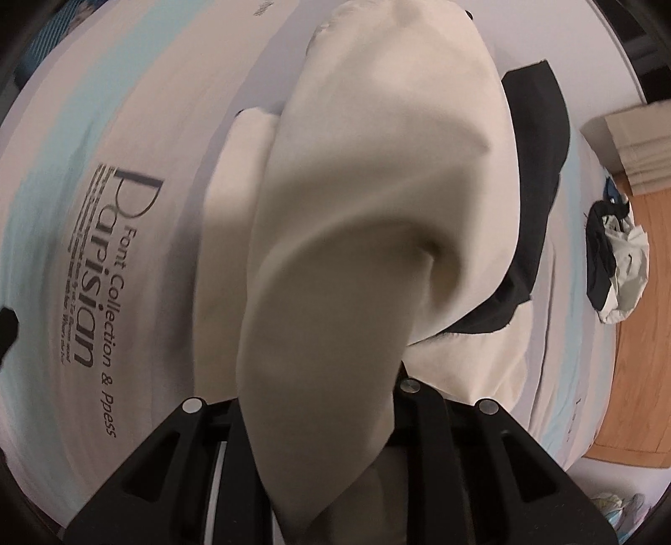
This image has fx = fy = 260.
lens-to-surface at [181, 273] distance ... 0.191 m.
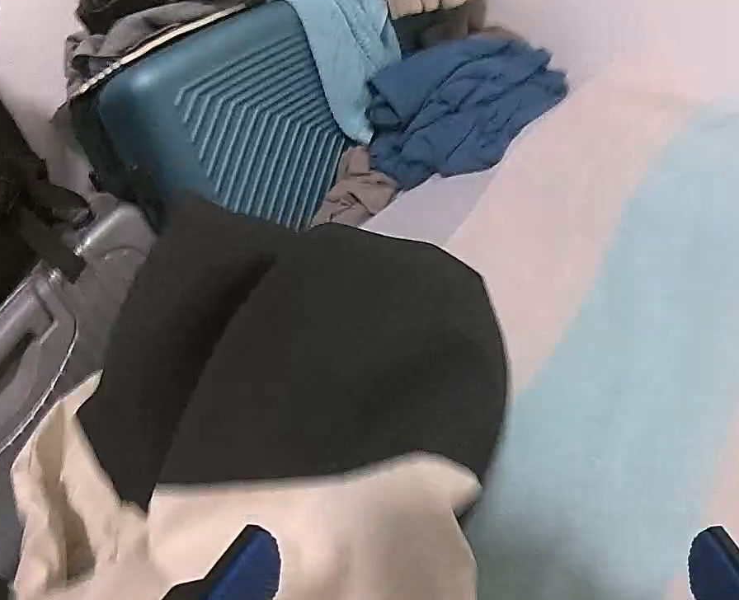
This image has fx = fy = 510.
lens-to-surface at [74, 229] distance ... 0.458 m.
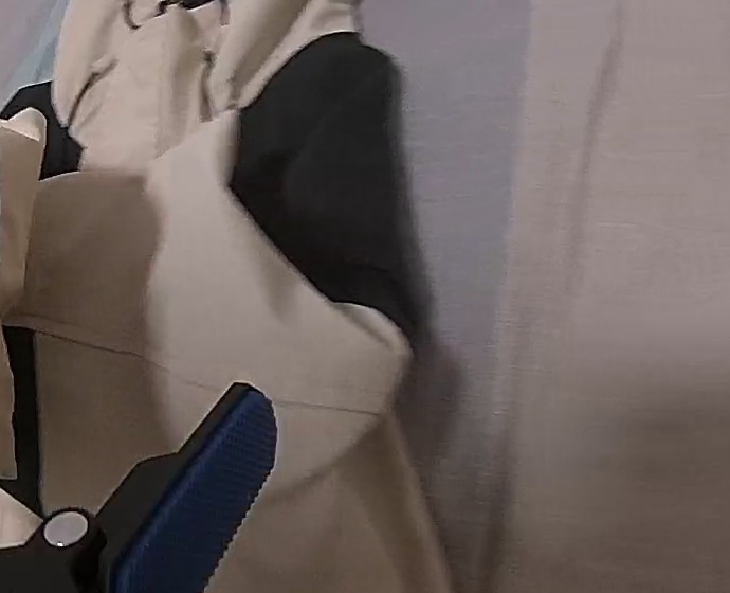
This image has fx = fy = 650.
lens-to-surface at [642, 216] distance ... 0.267 m.
